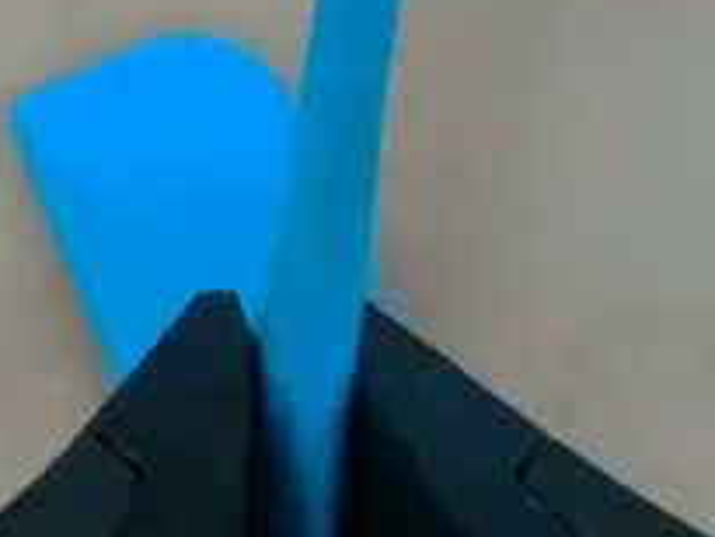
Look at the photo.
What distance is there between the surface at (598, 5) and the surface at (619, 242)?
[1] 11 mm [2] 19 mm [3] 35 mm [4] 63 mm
[3] 35 mm
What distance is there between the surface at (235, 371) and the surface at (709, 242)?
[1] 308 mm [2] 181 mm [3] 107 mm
[3] 107 mm
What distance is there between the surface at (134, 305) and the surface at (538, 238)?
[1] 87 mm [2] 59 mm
[2] 59 mm
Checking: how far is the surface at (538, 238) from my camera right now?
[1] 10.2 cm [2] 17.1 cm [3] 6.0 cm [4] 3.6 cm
[2] 17.1 cm
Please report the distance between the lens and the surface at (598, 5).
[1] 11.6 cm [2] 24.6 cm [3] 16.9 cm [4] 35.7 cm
[3] 16.9 cm
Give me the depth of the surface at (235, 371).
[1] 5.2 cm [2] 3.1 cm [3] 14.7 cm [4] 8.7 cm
[4] 8.7 cm
